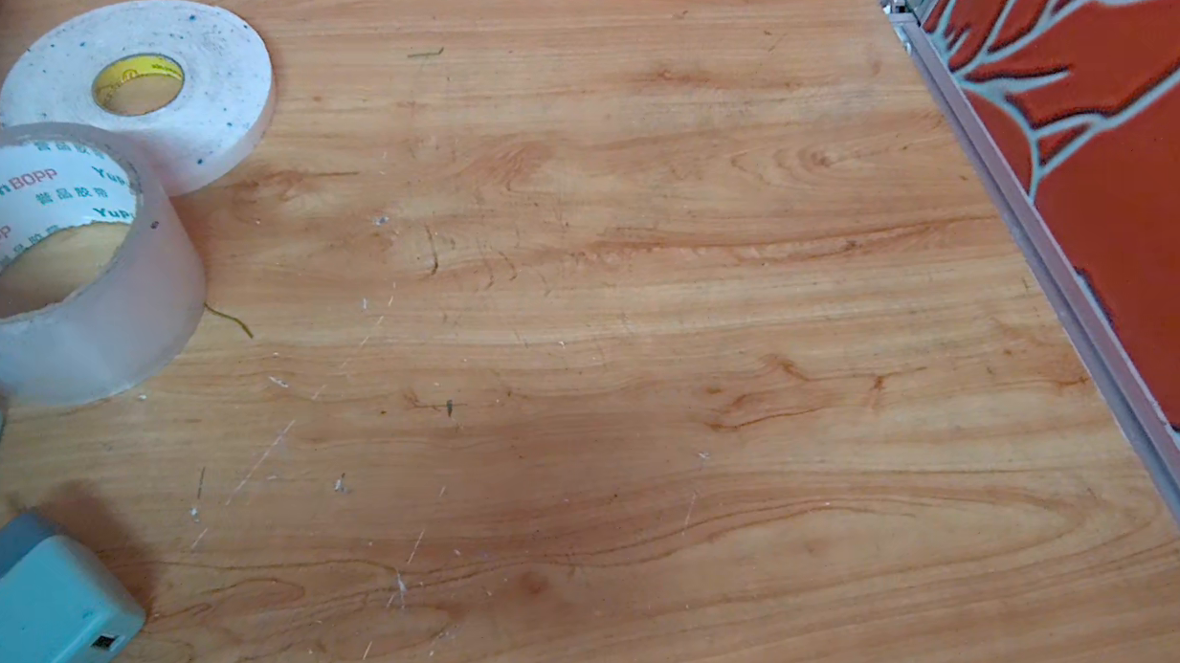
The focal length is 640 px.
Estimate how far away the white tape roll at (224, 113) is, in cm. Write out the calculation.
Physical size ~ 12.7 cm
Edges: (41, 37), (265, 130)
Size in pixels = sqrt((265 - 41)**2 + (130 - 37)**2) = 243 px
Depth = focal length * physical size / size in pixels = 640 * 12.7 / 243 = 33.4 cm
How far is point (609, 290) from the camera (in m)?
0.29
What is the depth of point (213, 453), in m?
0.25
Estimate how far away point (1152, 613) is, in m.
0.24
